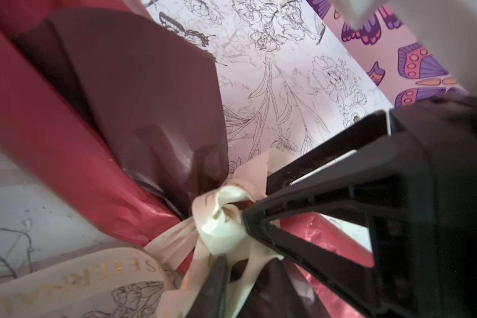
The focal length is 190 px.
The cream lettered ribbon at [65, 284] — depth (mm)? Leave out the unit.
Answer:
104
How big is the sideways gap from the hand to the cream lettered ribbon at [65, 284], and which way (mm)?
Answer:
left 101
